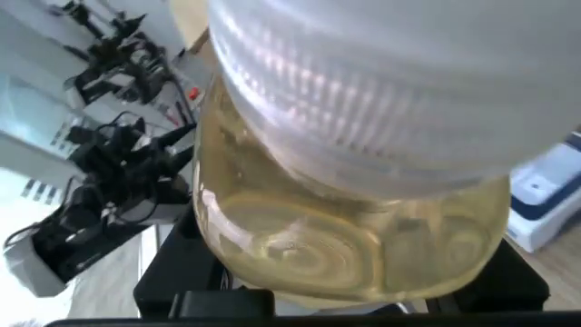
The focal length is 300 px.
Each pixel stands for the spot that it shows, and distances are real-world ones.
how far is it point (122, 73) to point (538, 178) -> 1.93 meters
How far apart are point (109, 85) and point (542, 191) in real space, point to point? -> 1.97 meters
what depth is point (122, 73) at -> 1.70 meters
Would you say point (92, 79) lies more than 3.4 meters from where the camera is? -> No
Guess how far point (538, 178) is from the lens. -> 0.29 meters
